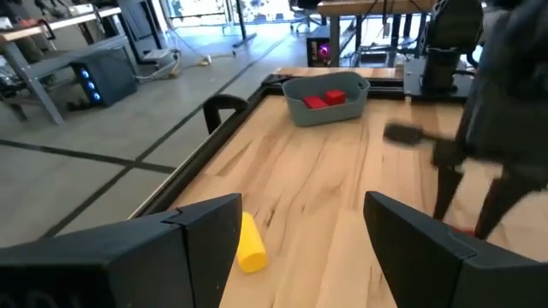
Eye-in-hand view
Question: How much left-right adjustment before the fingers are lined up with the yellow block at column 250, row 252?
Answer: My estimate is 3.7 cm to the left.

Question: How much reach is still needed along the approach axis to get level with the yellow block at column 250, row 252?
Answer: Still 13.5 cm.

